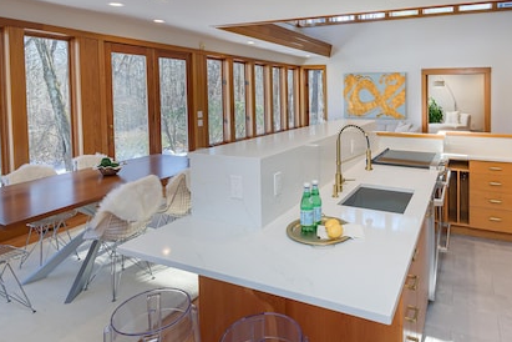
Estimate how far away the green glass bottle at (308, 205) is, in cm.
164.5
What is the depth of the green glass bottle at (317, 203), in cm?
166.9
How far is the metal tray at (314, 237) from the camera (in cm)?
159.2
